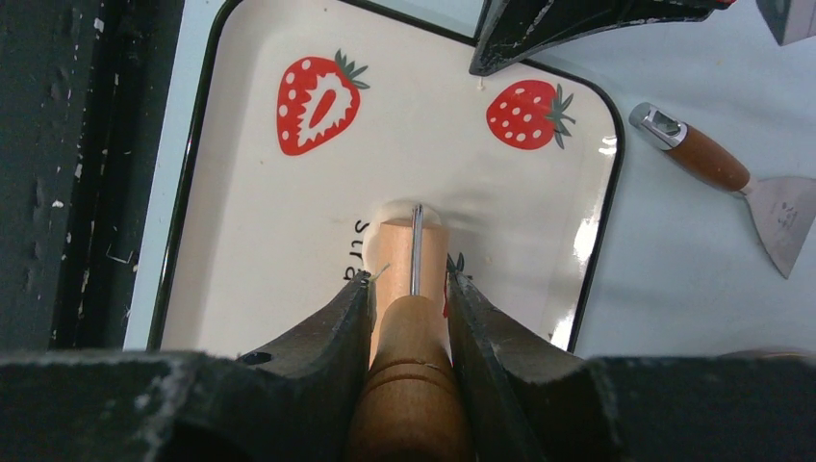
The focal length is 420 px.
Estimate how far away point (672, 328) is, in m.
0.33
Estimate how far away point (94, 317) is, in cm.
24.4
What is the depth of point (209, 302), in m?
0.24
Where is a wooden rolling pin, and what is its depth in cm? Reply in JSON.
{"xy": [409, 423], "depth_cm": 8.1}
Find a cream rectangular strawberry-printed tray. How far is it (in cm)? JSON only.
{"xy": [352, 122], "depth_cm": 25.1}
